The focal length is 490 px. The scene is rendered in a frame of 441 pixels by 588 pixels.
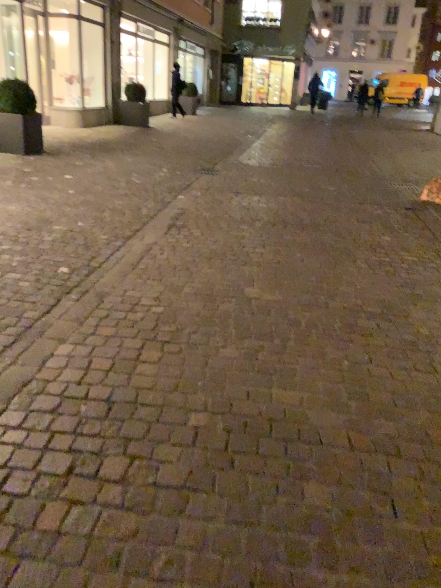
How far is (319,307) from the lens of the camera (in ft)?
10.2

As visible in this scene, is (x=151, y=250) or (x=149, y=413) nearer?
(x=149, y=413)

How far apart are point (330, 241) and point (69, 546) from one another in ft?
11.8

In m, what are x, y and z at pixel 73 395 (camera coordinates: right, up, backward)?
(-0.64, -0.47, -2.11)

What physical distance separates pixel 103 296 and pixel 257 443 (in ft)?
5.27

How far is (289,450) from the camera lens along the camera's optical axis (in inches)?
72.6

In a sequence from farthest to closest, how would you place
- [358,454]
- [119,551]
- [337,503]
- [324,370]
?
1. [324,370]
2. [358,454]
3. [337,503]
4. [119,551]

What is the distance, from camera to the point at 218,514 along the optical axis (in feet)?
5.09

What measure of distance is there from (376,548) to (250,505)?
401 millimetres

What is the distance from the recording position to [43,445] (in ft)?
5.96

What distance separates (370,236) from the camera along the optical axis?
476 cm

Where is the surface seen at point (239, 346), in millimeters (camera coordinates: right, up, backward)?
(102, -313, -2566)

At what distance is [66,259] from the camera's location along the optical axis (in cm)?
367

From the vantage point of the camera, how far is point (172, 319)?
9.30 feet

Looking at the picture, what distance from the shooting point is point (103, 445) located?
5.98ft

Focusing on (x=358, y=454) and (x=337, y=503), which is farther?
(x=358, y=454)

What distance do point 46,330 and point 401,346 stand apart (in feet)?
6.43

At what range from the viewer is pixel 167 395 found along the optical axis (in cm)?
214

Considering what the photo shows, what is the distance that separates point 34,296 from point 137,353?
985 millimetres

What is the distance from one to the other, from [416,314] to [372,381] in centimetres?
98

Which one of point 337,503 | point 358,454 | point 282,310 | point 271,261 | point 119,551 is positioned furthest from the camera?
point 271,261

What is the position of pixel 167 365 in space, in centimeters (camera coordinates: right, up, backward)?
(-25, -38, -237)

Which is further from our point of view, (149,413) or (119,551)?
(149,413)
